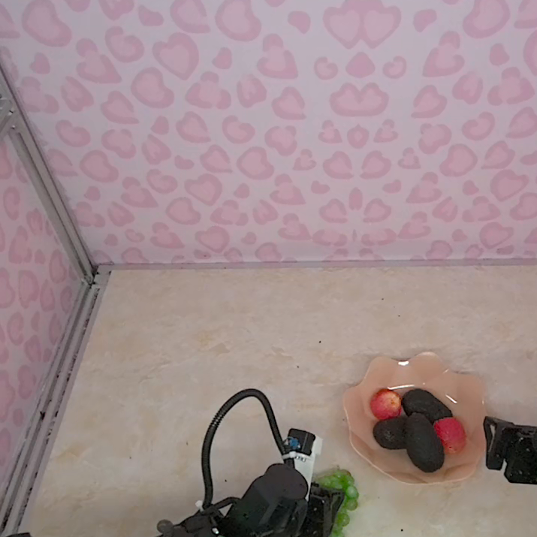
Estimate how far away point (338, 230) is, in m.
1.200
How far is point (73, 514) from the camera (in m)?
0.893
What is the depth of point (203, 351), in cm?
109.5
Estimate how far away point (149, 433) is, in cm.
98.8
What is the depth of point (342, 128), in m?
1.027
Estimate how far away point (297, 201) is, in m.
1.146
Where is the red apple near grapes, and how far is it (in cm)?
(385, 402), 94.6 cm
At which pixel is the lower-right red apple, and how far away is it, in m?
(453, 435), 0.900 m
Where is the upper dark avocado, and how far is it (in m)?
(390, 432), 0.916 m
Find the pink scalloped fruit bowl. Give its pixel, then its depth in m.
(465, 394), 1.006 m
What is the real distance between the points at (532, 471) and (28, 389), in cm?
89.8
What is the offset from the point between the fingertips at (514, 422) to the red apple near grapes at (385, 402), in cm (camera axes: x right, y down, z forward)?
-16.3, -0.1, 16.2
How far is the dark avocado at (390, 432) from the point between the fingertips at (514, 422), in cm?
21.1
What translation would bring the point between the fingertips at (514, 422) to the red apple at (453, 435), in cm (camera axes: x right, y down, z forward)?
-6.0, 4.4, 11.6
